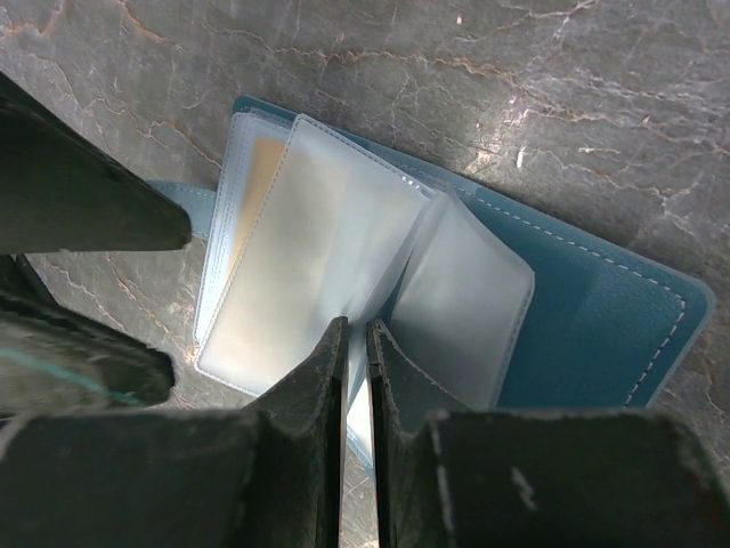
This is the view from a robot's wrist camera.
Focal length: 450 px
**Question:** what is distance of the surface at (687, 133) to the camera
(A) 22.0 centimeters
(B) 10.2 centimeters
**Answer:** (B)

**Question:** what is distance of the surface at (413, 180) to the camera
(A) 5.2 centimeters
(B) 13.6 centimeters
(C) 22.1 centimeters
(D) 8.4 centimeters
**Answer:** (B)

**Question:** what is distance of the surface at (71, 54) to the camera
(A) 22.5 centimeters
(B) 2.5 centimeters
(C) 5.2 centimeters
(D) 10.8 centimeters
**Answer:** (A)

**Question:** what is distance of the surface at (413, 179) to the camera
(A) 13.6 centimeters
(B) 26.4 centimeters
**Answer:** (A)

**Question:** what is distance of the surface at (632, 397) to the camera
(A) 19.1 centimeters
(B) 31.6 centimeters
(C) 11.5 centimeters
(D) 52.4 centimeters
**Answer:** (C)

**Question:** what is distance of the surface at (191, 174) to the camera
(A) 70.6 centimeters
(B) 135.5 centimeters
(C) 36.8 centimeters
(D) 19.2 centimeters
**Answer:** (D)

